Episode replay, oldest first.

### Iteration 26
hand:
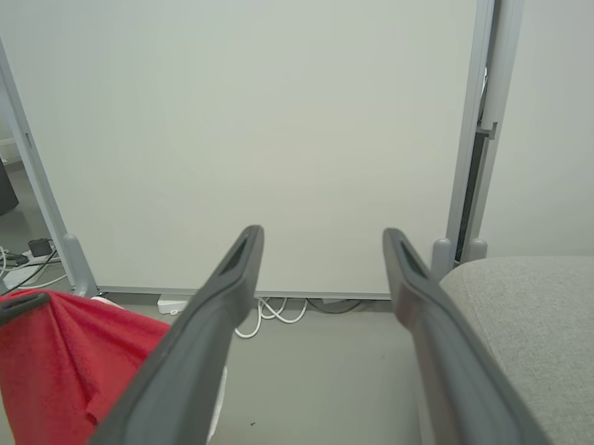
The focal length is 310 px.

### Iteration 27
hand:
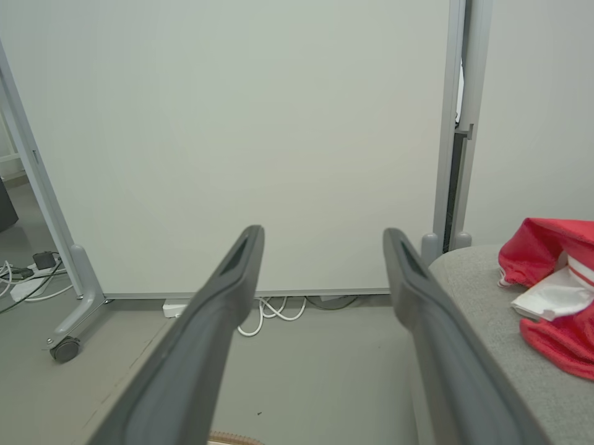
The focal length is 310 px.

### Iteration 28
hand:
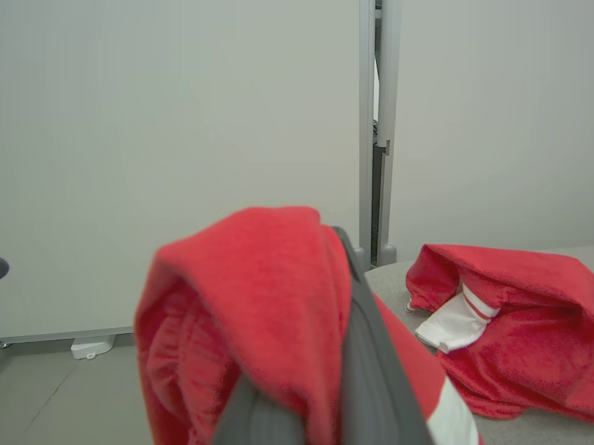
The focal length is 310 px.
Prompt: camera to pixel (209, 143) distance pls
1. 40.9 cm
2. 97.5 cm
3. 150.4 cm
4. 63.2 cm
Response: 4

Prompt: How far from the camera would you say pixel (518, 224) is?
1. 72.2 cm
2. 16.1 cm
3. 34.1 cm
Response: 1

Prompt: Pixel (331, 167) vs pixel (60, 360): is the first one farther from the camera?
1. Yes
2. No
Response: 2

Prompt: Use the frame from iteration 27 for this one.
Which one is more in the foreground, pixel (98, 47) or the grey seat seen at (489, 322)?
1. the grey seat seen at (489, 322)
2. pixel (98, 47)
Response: 1

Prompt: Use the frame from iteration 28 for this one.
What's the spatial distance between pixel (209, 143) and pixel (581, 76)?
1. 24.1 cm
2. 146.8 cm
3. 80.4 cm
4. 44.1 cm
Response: 3

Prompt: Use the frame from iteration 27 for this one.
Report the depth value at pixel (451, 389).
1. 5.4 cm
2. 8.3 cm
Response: 1

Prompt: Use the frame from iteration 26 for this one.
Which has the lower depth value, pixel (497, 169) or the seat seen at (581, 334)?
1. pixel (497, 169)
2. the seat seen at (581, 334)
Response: 2

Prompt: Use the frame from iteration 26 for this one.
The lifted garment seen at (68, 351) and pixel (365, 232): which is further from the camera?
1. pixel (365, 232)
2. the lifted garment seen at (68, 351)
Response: 1

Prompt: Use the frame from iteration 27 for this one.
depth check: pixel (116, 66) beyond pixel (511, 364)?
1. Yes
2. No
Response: 1

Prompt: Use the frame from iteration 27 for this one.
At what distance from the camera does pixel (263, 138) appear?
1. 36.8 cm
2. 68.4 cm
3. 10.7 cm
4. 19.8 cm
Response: 2

